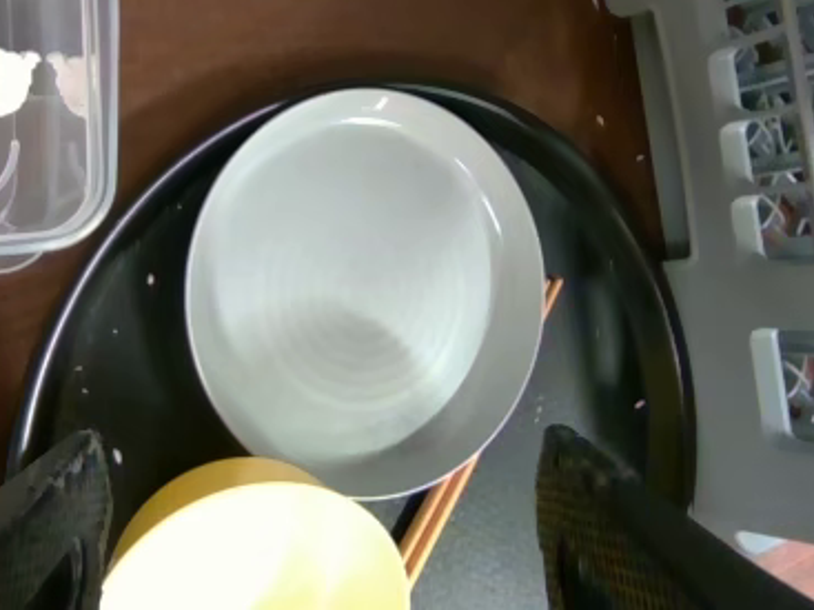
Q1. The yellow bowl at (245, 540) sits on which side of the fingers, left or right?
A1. left

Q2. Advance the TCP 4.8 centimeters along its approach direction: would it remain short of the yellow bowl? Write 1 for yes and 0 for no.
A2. 1

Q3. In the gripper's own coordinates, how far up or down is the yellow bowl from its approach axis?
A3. 15.7 centimeters down

